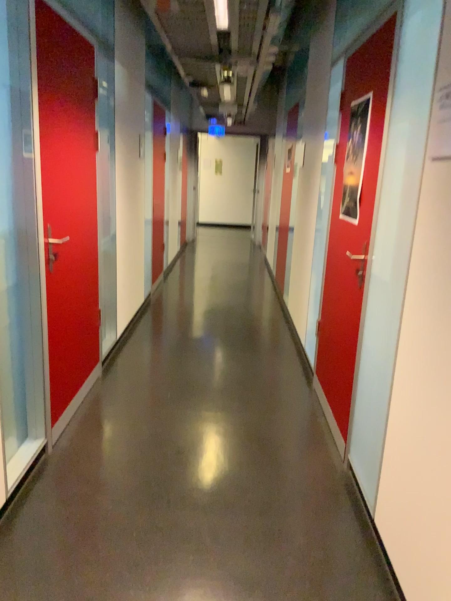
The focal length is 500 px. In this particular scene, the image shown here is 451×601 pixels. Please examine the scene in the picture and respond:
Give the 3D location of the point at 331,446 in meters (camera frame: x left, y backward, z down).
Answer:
(-0.58, -2.73, 0.83)

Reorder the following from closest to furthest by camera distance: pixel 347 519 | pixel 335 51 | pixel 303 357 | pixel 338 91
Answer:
pixel 347 519 < pixel 338 91 < pixel 335 51 < pixel 303 357

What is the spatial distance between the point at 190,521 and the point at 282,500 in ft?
1.44

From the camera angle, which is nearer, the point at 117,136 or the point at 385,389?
the point at 385,389

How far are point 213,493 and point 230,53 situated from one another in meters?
2.86

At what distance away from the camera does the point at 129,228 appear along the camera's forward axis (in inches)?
162

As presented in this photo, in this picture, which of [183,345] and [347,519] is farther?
[183,345]

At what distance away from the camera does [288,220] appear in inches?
189

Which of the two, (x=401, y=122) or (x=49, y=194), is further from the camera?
(x=49, y=194)

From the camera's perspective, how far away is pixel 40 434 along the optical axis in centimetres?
242

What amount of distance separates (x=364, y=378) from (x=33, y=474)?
1611mm

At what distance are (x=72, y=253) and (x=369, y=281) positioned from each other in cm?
156

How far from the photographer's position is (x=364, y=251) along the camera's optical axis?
2.54 m

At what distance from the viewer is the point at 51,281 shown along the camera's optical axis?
238cm

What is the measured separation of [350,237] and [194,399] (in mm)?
1418

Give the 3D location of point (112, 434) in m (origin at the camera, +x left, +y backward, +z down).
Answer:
(0.62, -2.77, 0.78)

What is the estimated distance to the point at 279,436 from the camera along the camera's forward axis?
2818mm

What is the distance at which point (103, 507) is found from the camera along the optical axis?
216cm

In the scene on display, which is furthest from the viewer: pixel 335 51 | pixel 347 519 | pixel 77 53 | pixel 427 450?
pixel 335 51

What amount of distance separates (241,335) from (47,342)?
240 centimetres

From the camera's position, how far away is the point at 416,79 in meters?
1.75

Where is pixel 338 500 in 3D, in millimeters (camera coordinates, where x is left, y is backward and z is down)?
(-522, -2295, 947)

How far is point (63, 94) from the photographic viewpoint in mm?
2420
